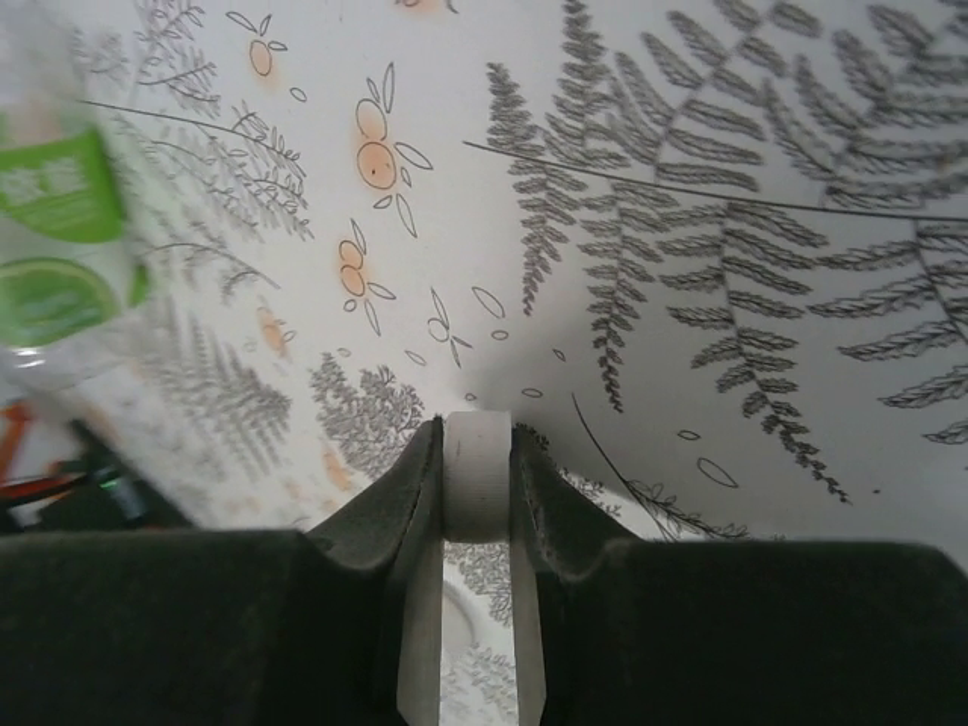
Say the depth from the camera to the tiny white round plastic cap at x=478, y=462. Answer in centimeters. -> 13.2
